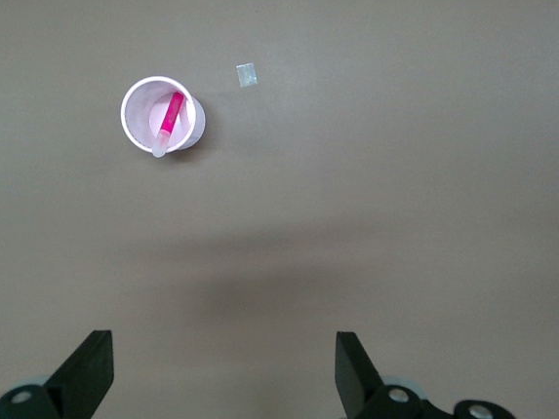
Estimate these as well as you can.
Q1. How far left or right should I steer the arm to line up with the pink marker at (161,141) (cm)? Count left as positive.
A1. 10.3

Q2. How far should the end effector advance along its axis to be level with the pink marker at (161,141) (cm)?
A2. 32.8

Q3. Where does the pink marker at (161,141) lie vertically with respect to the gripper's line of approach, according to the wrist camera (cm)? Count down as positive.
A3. -10.5

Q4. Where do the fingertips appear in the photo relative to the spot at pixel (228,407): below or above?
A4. above

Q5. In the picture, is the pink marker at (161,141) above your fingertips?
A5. yes

